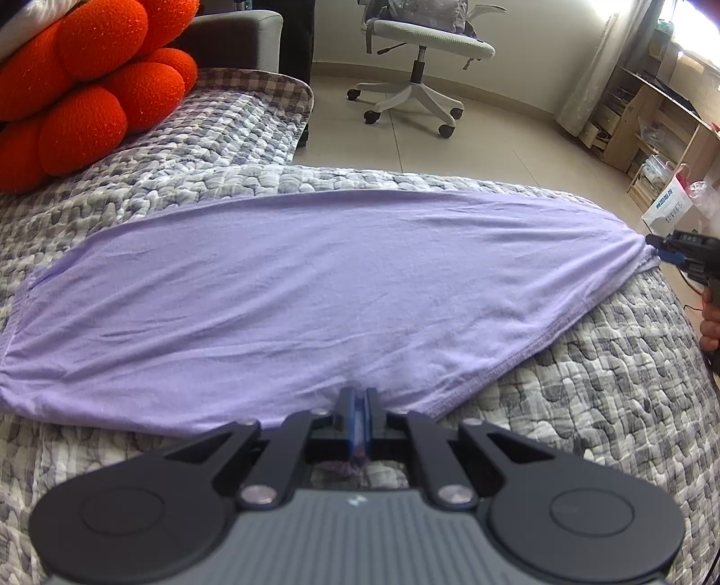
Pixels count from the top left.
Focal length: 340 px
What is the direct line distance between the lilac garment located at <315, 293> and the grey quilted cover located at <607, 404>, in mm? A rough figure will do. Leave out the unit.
208

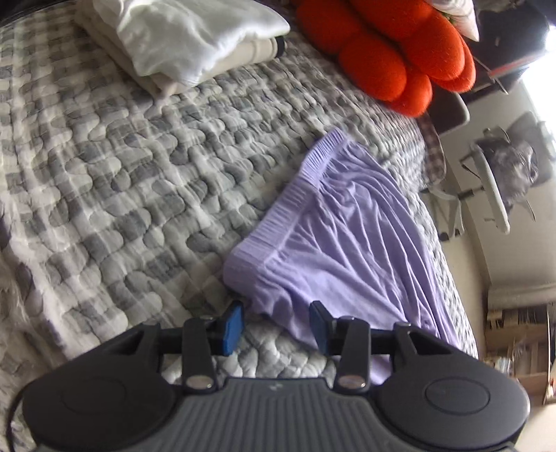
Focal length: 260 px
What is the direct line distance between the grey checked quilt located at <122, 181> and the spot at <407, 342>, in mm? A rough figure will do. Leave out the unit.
185

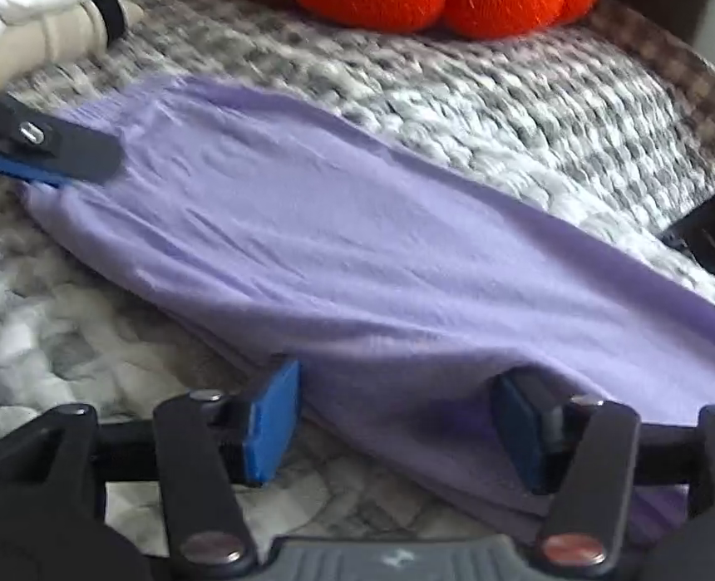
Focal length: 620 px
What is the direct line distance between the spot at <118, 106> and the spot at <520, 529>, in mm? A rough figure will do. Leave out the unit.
264

